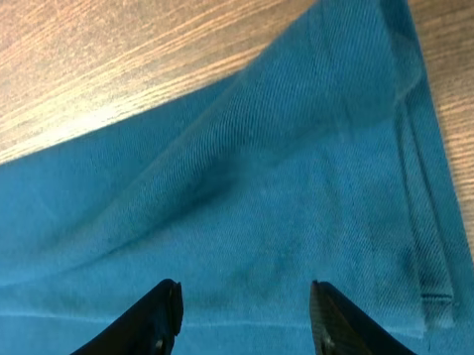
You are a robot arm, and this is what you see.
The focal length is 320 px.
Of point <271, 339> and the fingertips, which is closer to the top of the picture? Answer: the fingertips
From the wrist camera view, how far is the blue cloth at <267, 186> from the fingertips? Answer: 7.7 cm
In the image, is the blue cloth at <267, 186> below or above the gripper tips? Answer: above
